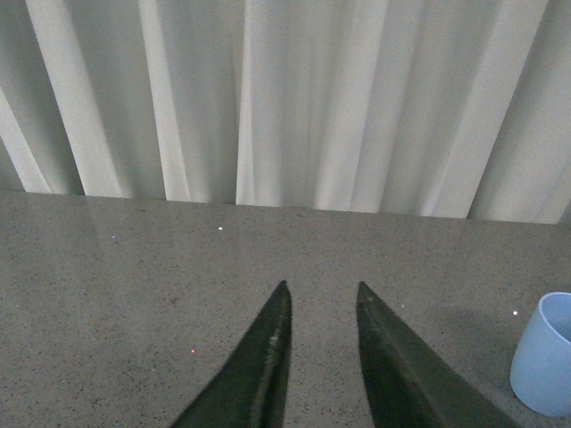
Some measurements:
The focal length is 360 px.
1. Find how much the blue cup near (540, 376) is above or below the end effector axis, per the wrist camera. Measure in cm. Leave out the unit. Use signs: + is up.
-22.0
2. How far in front of the tool tip does the blue cup near (540, 376) sit along the approach axis, ignoring sideways offset? Measure in cm. Leave out the unit.
13.2
3. Lateral offset direction of the blue cup near (540, 376) relative to the TCP: left or right?
right
